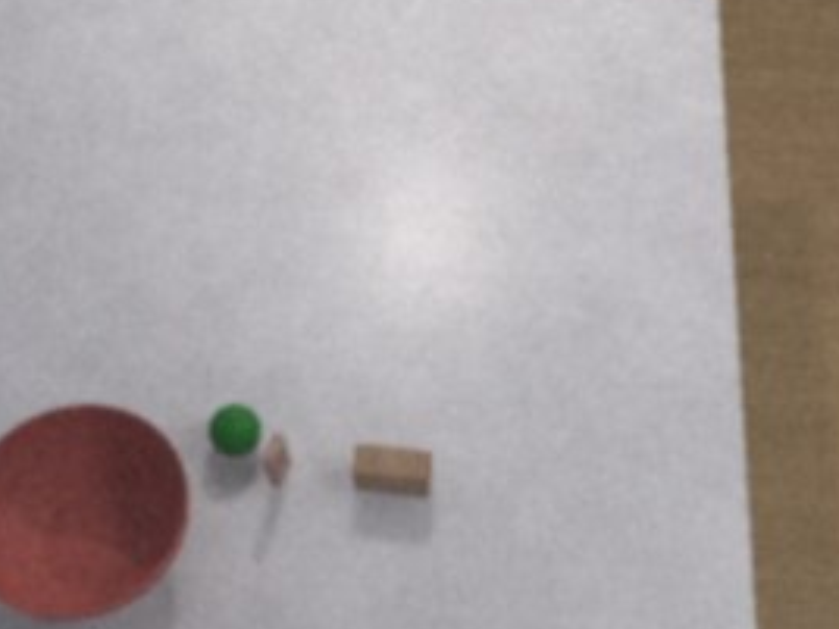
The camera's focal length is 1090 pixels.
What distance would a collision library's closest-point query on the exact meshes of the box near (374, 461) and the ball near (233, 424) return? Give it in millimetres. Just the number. 73
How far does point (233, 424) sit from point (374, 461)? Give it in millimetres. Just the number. 107
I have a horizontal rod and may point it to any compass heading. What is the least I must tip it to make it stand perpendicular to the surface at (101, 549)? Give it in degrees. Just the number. 90
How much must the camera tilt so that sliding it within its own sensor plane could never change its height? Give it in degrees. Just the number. 31
